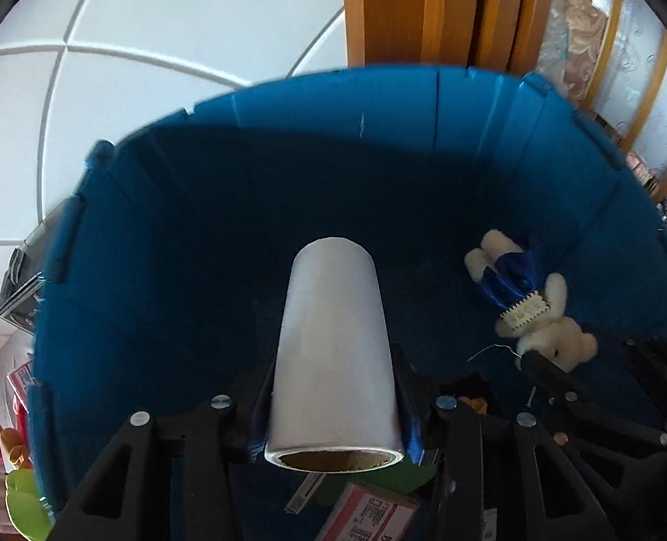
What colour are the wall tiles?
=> White.
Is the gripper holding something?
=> Yes, a roll.
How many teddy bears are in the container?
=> There is one teddy bear in the container.
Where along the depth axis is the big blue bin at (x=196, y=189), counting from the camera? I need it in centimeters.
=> 22.3 centimeters
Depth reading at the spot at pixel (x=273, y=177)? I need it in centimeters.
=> 23.2 centimeters
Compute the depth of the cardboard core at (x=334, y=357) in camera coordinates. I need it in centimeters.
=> 9.3 centimeters
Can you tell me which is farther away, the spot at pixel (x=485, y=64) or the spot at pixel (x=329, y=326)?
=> The spot at pixel (x=485, y=64)
